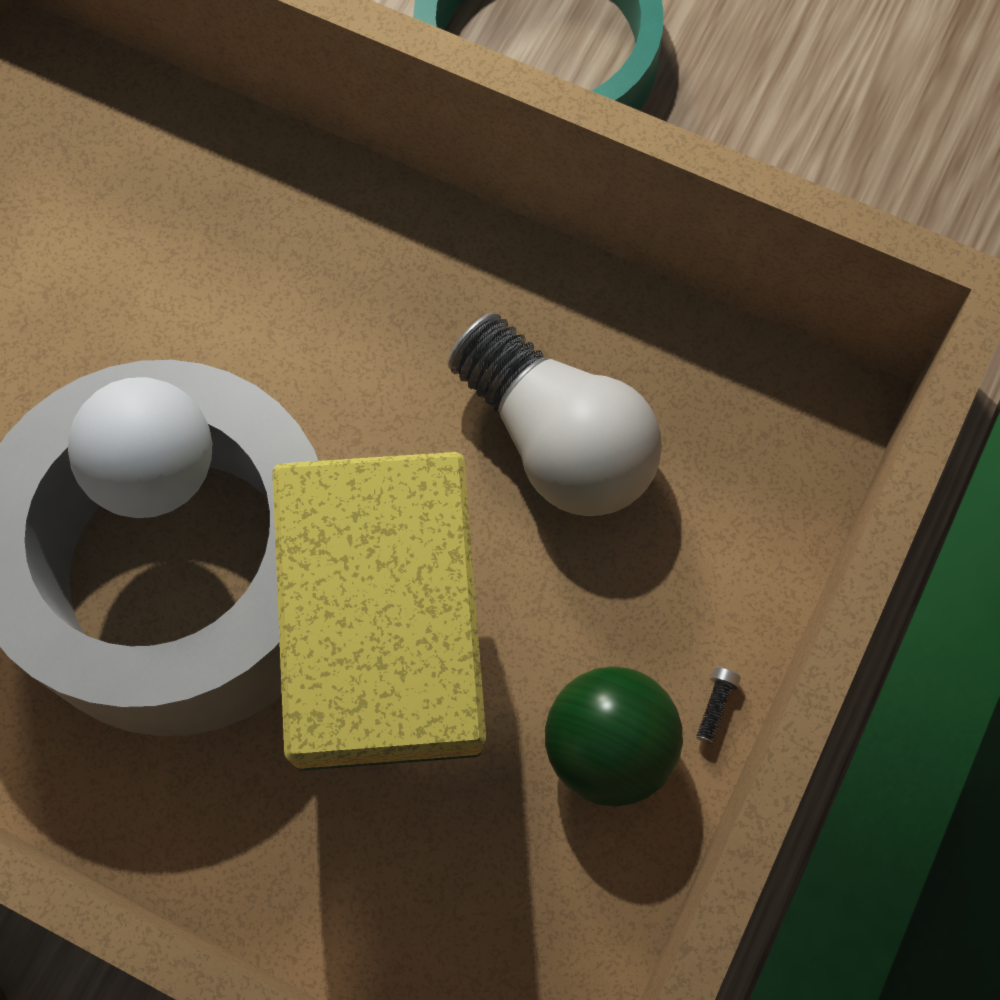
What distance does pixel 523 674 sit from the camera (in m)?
0.494

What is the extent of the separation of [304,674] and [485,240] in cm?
20.0

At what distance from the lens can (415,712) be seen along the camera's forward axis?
416 millimetres

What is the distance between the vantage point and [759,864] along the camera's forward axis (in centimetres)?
40.3

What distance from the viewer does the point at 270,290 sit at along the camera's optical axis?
543 millimetres

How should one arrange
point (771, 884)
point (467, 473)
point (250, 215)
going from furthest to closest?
1. point (250, 215)
2. point (467, 473)
3. point (771, 884)

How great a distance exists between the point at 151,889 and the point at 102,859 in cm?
1.9

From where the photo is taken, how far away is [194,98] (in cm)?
57.0

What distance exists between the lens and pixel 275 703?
19.40 inches

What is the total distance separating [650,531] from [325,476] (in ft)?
0.422

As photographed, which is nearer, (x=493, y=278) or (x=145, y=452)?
(x=145, y=452)

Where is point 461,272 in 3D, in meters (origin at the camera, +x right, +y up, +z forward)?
(-0.014, 0.082, 0.544)

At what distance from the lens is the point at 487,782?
48.3cm

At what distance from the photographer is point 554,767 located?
46.0 centimetres

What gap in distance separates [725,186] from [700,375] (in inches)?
3.11

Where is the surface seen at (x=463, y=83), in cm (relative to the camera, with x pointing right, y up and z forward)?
(-1.2, 13.6, 49.0)

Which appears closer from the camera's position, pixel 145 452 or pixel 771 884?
pixel 145 452

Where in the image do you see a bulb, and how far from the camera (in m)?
(562,420), 0.476 m
